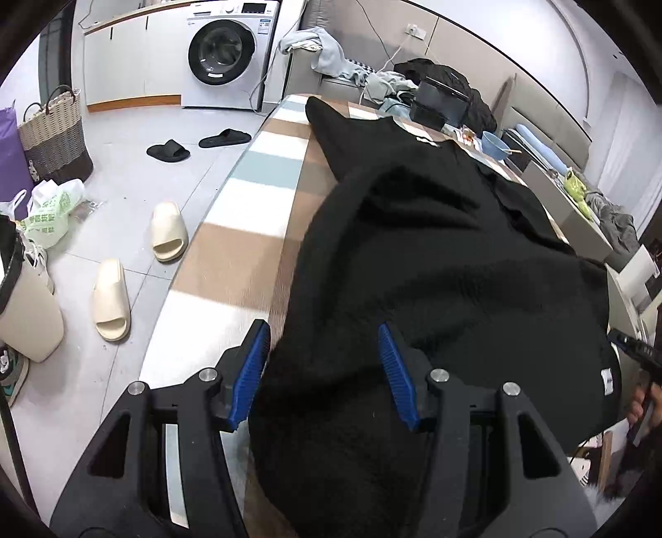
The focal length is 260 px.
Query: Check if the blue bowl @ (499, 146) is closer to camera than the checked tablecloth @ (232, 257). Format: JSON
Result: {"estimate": false}
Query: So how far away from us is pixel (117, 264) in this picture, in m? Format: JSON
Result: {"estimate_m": 0.594}
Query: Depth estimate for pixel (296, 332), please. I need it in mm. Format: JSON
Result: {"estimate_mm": 129}
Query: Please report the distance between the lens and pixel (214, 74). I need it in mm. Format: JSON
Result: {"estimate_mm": 1323}
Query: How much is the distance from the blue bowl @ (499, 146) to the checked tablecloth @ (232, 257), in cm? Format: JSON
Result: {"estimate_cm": 139.2}
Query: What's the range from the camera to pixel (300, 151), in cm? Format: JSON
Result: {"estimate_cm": 30.3}
